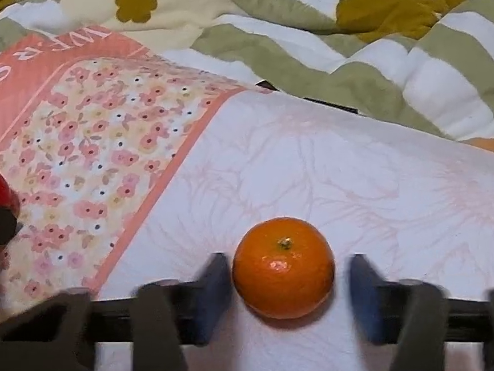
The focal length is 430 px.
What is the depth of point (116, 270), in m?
0.167
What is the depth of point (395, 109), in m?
0.437
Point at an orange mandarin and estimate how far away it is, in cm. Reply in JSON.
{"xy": [284, 268], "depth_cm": 14.1}
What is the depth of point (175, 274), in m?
0.167
